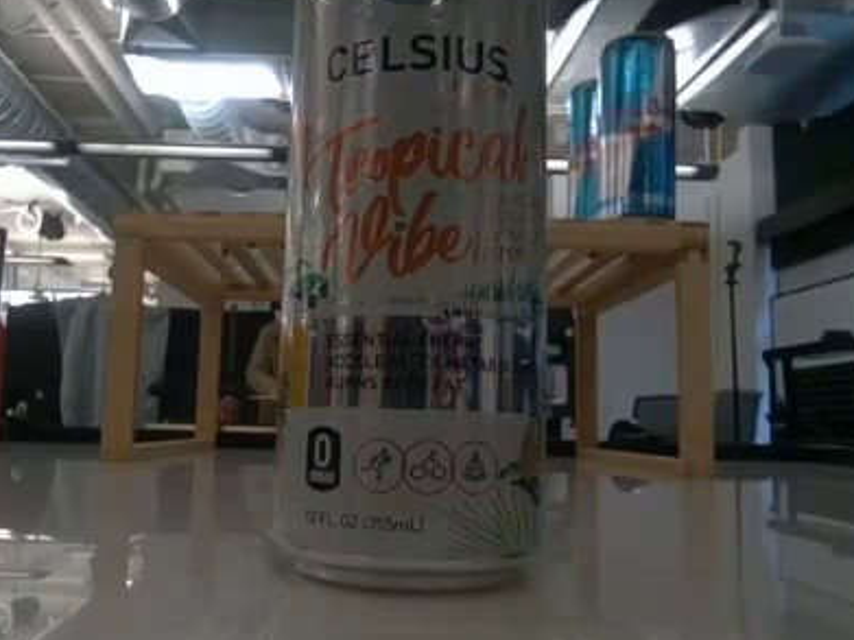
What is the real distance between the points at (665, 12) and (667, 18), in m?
0.006
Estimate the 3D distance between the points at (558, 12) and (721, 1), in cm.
11.4
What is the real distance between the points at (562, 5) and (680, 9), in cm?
9.2
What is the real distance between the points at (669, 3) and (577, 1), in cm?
8.7
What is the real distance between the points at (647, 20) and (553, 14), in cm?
8.2
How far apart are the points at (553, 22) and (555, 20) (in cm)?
0.3
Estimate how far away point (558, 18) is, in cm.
51.9
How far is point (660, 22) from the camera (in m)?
0.536
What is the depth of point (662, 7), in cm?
53.4
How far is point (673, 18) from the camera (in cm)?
52.6
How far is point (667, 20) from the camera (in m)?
0.531
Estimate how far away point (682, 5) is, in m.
0.519
